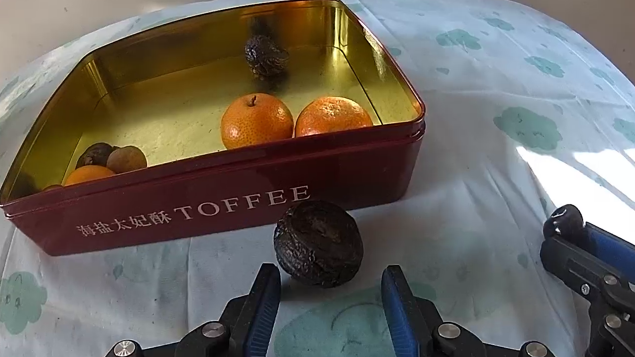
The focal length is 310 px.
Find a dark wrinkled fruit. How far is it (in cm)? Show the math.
Position in the image: (317, 242)
Opposite edges: (275, 228), (361, 257)
Size in pixels = √((361 - 275)² + (257 - 228)²) = 91 px
True size ≈ 3.5 cm
Distance = focal length × true size / size in pixels = 310 × 3.5 / 91 = 11.9 cm
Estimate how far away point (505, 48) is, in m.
0.286
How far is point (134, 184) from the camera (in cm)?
10.6
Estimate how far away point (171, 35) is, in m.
0.212
